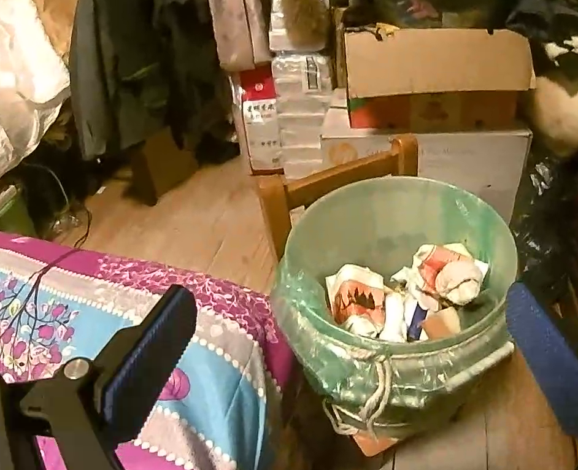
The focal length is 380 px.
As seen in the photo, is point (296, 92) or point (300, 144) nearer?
point (296, 92)

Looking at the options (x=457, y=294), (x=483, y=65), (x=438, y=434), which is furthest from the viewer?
(x=438, y=434)

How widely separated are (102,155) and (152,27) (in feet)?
1.492

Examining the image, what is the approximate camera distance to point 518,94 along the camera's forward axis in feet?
2.297

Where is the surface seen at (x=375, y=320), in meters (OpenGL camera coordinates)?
(0.091, -0.094, -0.393)

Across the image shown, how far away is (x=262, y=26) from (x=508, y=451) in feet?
4.764

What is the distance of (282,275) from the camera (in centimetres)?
36.5

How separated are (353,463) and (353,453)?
25 millimetres

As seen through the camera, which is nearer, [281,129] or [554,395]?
[554,395]

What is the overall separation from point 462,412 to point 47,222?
159.2cm

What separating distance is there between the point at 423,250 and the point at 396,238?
62 mm

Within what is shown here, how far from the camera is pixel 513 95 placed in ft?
2.294

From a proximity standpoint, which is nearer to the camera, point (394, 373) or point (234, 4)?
point (394, 373)

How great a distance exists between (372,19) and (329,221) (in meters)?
0.580

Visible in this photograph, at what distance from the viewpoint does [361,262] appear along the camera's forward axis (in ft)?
1.635

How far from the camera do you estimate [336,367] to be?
1.023 feet

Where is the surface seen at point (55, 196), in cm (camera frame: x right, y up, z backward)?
(-100.2, 12.2, -137.1)

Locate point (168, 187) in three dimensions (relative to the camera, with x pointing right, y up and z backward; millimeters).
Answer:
(-531, 193, -1576)

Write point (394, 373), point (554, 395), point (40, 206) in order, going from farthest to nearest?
point (40, 206) > point (394, 373) > point (554, 395)

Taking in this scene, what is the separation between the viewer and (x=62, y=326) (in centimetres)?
36.4

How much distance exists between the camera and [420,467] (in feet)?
2.094

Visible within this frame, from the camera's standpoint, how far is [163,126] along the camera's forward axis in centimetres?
129.4

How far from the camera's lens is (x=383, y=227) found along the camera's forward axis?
1.604 ft
